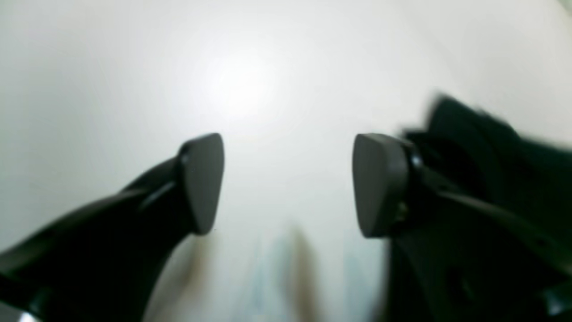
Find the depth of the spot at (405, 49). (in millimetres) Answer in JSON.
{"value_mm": 243}

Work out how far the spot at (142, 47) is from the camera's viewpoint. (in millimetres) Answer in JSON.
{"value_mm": 177}

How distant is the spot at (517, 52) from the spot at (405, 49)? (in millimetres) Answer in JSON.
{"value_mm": 170}

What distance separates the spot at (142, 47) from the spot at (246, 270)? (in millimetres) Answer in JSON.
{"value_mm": 178}

